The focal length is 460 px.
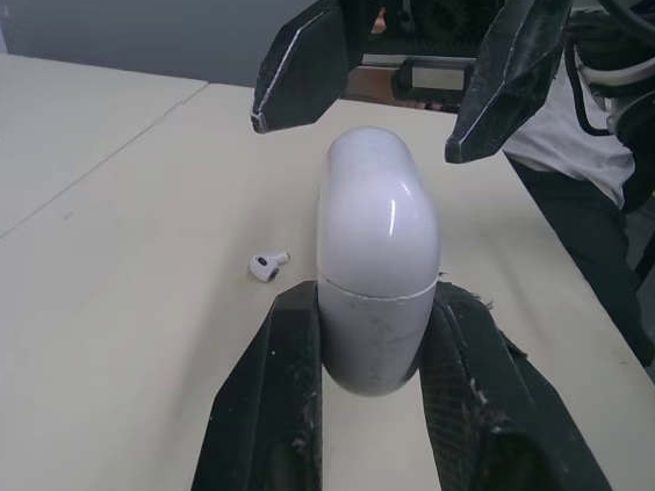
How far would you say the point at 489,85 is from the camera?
0.10m

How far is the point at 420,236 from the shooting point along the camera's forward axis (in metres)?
0.07

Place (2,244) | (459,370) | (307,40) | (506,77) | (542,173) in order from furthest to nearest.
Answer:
(542,173) → (2,244) → (307,40) → (506,77) → (459,370)

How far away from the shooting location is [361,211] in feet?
0.23

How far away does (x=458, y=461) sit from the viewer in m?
0.07

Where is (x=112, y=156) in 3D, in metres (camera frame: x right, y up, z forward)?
(-0.197, 0.082, 0.420)

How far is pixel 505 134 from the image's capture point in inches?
4.30

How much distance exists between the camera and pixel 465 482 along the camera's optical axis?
0.06 meters

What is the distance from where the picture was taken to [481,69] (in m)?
0.11

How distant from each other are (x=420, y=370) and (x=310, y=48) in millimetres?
95

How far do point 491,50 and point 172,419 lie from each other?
0.18 m

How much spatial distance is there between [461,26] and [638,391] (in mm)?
224

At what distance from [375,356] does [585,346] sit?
0.26 m

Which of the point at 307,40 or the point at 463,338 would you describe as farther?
the point at 307,40

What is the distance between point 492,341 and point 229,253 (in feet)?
0.82

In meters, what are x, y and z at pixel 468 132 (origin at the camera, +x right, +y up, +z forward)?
(0.030, 0.024, 0.098)

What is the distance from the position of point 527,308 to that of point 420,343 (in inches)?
10.05

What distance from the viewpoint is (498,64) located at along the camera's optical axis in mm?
105

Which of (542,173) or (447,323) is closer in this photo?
(447,323)

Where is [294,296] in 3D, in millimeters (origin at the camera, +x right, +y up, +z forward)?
(-6, -9, 82)

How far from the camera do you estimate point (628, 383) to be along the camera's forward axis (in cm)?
25.4

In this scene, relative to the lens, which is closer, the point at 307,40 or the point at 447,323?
the point at 447,323

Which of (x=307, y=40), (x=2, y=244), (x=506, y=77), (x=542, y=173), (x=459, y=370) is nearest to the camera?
(x=459, y=370)
